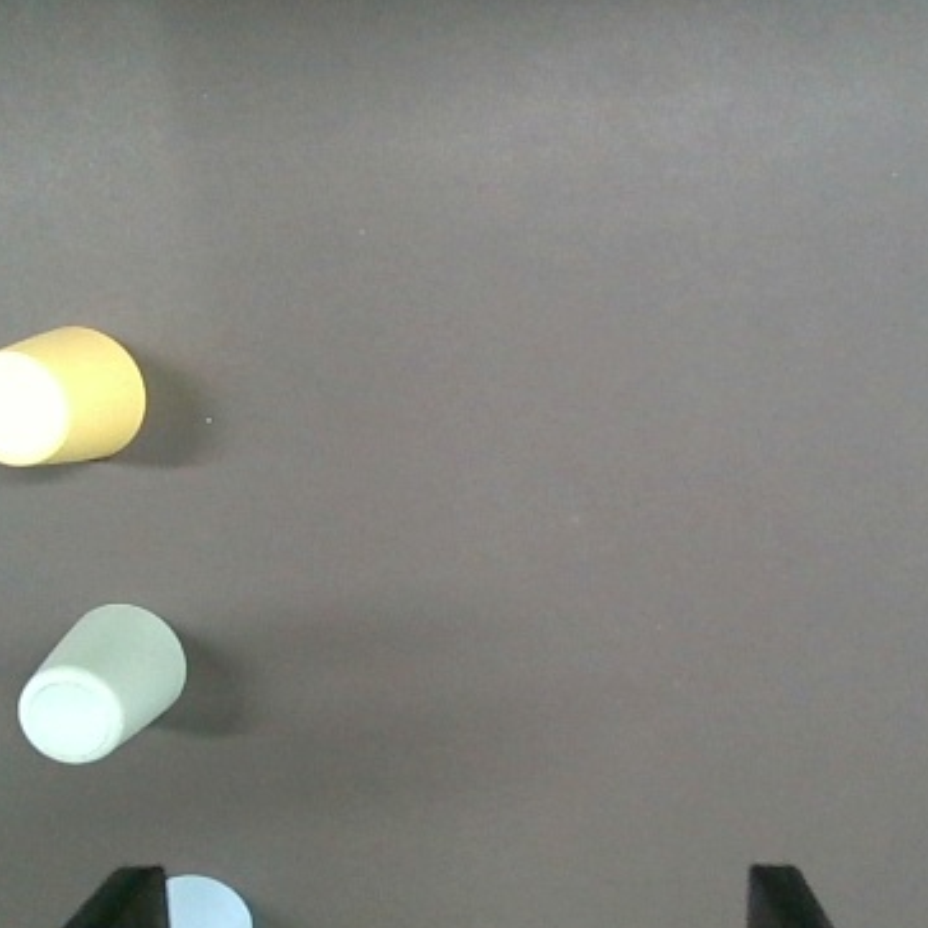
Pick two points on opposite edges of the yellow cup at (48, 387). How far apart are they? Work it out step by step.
Actual size ≈ 6.8 cm
Opposite edges: (42, 335), (57, 462)
Apparent size = √((57 − 42)² + (462 − 335)²) = 128 px
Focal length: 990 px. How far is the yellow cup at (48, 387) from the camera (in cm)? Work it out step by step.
Distance = focal length × actual size ÷ apparent size = 990 × 6.8 ÷ 128 = 52.6 cm
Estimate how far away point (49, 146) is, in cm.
53.1
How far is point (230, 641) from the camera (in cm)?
60.6
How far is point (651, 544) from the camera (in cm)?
59.4
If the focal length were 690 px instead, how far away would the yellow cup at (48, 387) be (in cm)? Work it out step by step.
Distance = focal length × actual size ÷ apparent size = 690 × 6.8 ÷ 128 = 36.7 cm
